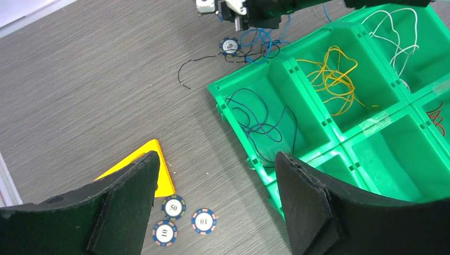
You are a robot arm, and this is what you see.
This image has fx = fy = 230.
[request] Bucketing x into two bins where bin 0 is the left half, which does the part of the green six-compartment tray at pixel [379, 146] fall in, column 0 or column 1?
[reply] Column 1
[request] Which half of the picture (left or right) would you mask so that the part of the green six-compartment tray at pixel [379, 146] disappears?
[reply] Right
